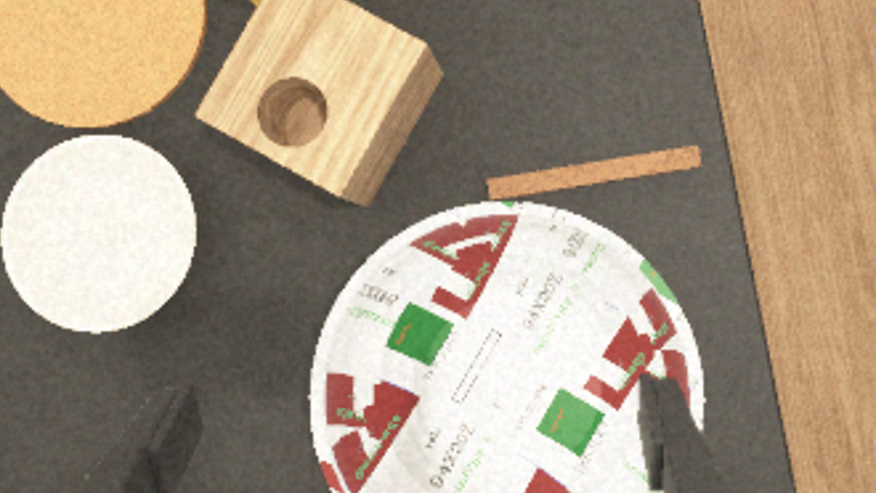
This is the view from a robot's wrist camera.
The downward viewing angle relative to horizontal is 82 deg.
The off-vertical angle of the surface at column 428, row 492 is 41 deg.
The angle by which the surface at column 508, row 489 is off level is 40 deg.
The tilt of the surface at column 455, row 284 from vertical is 47 deg.
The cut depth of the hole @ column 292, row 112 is 3.6 cm.
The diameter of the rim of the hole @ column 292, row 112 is 2.8 cm.
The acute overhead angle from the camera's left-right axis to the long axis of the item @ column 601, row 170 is 9 deg.
